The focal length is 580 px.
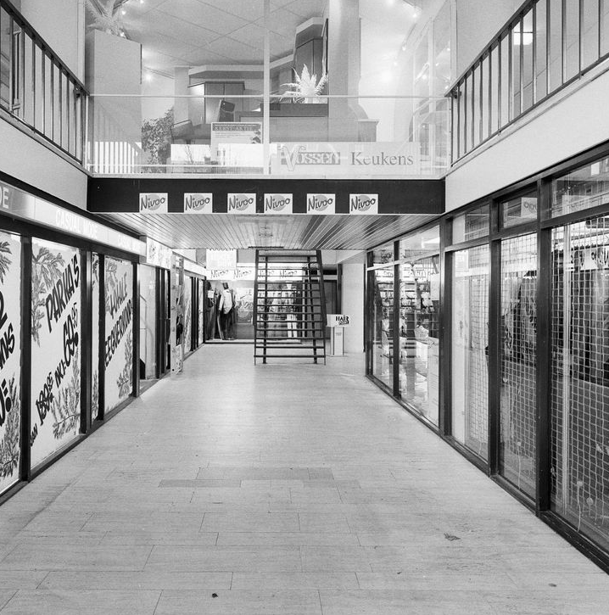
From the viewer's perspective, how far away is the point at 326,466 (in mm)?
5428

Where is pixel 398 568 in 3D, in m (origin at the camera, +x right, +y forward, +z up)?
(0.54, 3.43, -1.51)

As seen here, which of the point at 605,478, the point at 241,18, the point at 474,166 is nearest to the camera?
the point at 605,478

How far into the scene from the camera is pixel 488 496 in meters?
4.68

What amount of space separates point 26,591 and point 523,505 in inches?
134

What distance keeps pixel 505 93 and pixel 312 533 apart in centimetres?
564

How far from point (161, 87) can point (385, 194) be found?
5.58 metres

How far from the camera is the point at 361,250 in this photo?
40.8ft

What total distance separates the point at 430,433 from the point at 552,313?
299 cm

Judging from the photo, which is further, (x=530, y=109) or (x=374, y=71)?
(x=374, y=71)

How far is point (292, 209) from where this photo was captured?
20.7 feet

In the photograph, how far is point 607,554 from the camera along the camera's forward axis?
11.5 ft

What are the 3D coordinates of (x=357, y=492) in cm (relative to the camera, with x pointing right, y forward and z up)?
(42, 472, -148)

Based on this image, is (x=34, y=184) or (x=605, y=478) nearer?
(x=605, y=478)

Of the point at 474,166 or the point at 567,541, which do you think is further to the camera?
the point at 474,166

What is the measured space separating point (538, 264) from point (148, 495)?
3.43 m

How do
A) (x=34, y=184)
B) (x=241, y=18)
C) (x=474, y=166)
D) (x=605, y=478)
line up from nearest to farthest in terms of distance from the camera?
(x=605, y=478), (x=34, y=184), (x=474, y=166), (x=241, y=18)

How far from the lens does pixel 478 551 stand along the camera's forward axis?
12.1ft

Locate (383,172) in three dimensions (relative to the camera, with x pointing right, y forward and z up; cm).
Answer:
(86, 636, 147)

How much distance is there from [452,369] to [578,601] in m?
3.47

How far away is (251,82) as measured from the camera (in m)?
9.50

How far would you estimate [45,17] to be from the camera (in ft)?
20.0

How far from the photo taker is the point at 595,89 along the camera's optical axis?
11.2 feet
